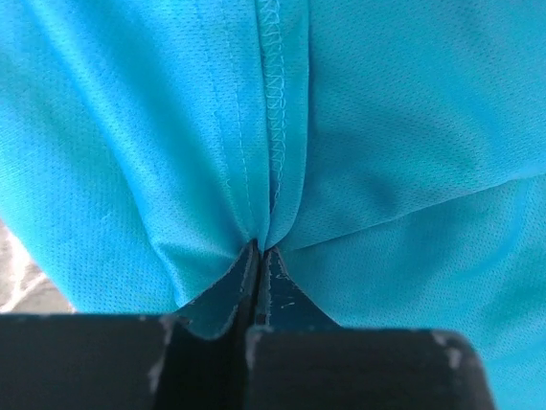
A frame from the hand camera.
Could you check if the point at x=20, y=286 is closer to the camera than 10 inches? Yes
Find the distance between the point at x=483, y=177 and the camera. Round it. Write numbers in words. Five inches
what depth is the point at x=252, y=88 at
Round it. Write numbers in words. Five inches
